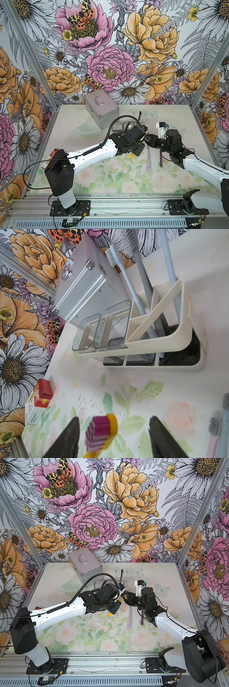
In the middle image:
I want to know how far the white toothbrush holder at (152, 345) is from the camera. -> 6.3 inches
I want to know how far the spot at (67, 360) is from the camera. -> 21.1 inches
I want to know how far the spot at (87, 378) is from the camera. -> 15.7 inches
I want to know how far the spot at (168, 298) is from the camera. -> 6.4 inches
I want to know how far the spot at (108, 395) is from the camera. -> 12.3 inches
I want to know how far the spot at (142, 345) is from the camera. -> 6.6 inches
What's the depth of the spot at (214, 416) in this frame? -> 6.8 inches
